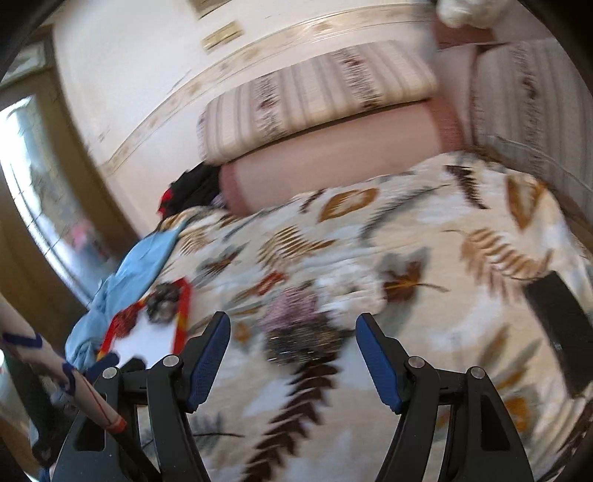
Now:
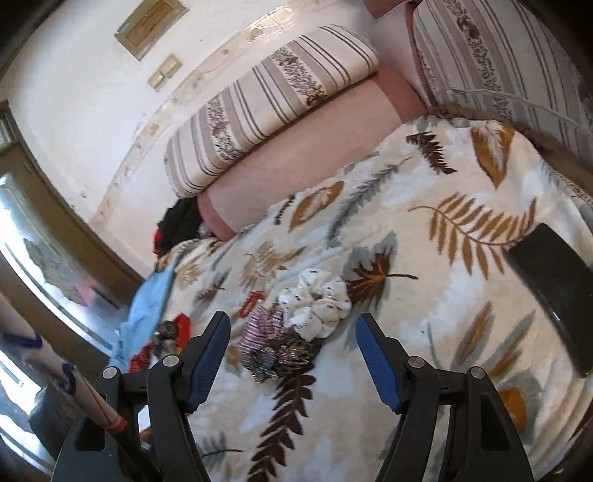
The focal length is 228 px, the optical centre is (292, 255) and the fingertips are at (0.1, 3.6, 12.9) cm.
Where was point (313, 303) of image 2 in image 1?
[347, 294]
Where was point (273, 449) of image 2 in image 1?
[283, 438]
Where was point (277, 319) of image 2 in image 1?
[307, 303]
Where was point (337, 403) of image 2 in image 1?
[365, 396]
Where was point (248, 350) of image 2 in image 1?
[266, 330]
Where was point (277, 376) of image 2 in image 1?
[302, 360]
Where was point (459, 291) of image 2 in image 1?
[482, 310]
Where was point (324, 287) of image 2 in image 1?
[360, 281]
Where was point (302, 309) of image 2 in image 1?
[337, 297]
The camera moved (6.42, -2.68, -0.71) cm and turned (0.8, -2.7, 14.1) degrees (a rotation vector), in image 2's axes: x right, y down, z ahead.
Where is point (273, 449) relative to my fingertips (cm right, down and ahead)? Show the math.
In image 1: (283, 438)
Lens distortion: too large to triangulate
Estimated depth ≈ 17.6 cm
Right of the camera ≈ -2.0 cm
Down from the camera ≈ 20.5 cm
Offset = (right, down, depth) - fingertips = (-2.0, 20.5, 17.6) - (0.1, 3.6, 12.9) = (-2.1, 16.9, 4.7) cm
Would the fingertips close on that exact spot? no
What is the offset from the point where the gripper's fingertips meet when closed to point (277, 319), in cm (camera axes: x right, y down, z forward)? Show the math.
In image 1: (307, 303)
Lens distortion: small
Without the rotation = (307, 303) rotated by (-0.8, 2.7, -14.1) degrees = (330, 300)
Parallax in x = 330 - 277 = 53 px
Pixels from centre = 330 - 292 = 38 px
Depth = (focal length * move right - pixels from centre * move ahead) / parallax = (228 * 6.42 - 38 * (-0.71)) / 53 = (1463.76 - (-26.98)) / 53 = 1490.74 / 53 = 28.1 cm
Right of the camera ≈ -2.0 cm
Down from the camera ≈ 8.1 cm
Offset = (right, down, depth) - fingertips = (-2.0, 8.1, 28.1) - (0.1, 3.6, 12.9) = (-2.1, 4.5, 15.2) cm
Would the fingertips close on that exact spot? no
